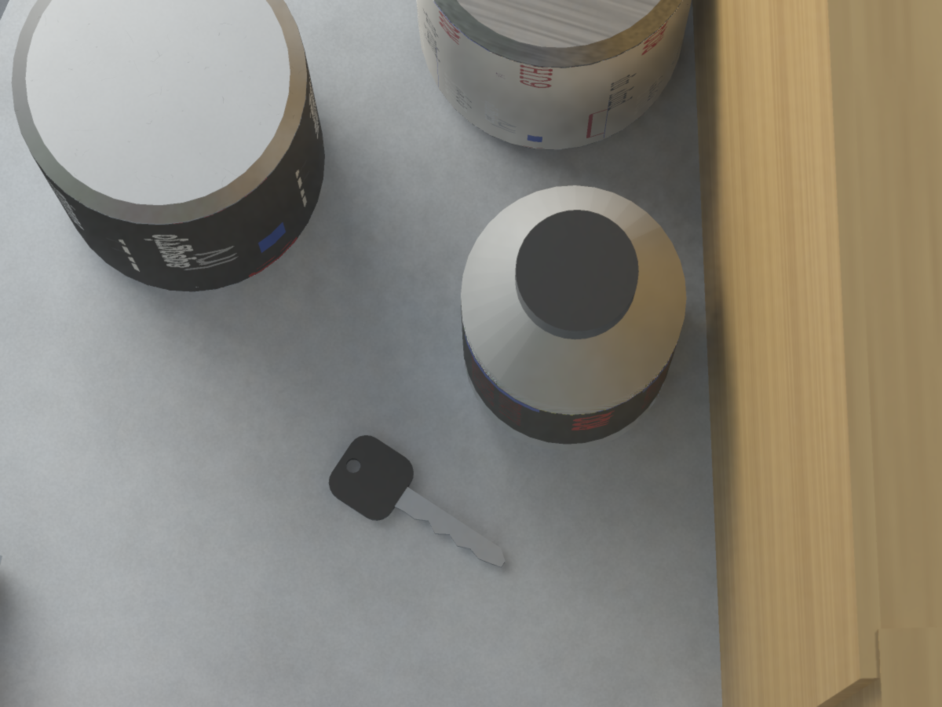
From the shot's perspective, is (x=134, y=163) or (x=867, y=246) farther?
(x=134, y=163)

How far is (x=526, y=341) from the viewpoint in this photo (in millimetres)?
927

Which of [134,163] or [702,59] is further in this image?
[702,59]

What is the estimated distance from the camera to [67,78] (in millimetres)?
930

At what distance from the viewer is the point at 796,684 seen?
774mm

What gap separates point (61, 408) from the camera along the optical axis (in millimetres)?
1029

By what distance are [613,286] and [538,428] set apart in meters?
0.092

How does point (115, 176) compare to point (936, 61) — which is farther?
point (115, 176)

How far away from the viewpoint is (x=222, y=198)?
3.043 feet

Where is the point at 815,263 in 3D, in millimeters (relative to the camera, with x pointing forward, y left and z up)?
(701, -65, 17)

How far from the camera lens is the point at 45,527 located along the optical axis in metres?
1.024

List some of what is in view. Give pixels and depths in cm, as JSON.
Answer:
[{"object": "can", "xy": [173, 132], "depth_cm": 92.8}, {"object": "key", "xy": [392, 491], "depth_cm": 102.2}]

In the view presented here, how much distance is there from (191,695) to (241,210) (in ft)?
0.495

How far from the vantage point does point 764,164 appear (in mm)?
811

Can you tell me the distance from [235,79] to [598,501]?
0.564ft

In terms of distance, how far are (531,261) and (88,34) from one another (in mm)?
127

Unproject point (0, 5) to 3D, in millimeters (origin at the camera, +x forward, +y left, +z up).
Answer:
(1728, 218, 161)

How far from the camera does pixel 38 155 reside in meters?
0.930
